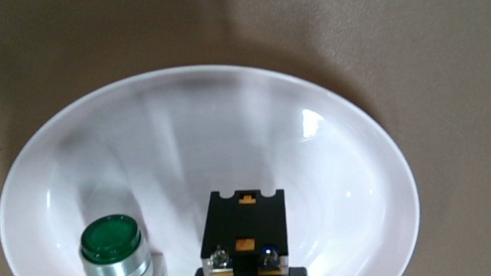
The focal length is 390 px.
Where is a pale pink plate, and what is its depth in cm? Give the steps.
Position in the image: (342, 187)
Opposite edges: (0, 205), (416, 190)
Size in the image = sqrt((416 - 0)**2 + (205 - 190)**2) = 416 px
Real size ~ 16.9 cm
Depth = focal length * real size / size in the image = 390 * 16.9 / 416 = 15.8 cm
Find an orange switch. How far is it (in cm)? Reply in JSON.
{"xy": [244, 241], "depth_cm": 12.8}
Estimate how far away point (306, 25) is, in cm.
14.0
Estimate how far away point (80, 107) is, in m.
0.130
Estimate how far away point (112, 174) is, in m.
0.160
